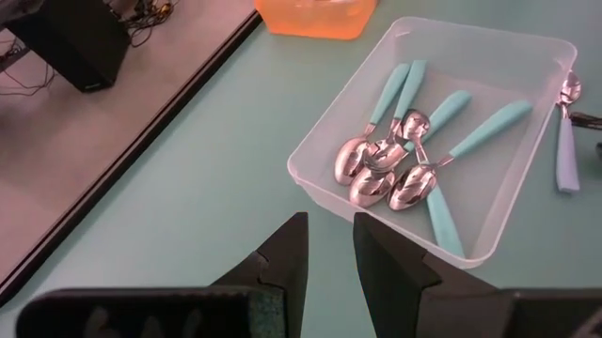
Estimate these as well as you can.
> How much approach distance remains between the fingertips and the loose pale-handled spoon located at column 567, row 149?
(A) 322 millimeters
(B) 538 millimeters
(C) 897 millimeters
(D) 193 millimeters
D
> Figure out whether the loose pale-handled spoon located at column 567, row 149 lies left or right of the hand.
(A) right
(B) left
A
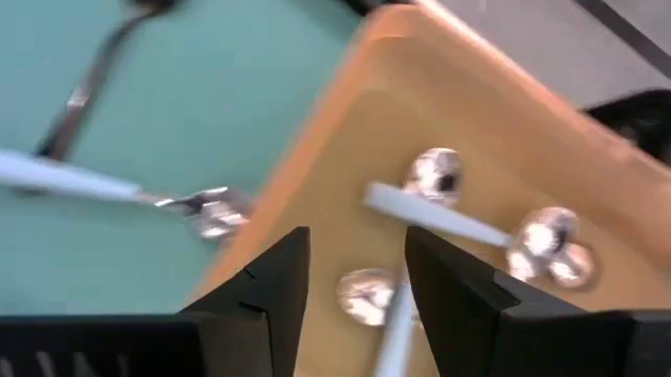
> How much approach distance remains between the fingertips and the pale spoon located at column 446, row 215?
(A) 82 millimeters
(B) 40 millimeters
A
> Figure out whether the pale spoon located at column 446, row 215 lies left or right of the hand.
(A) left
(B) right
B
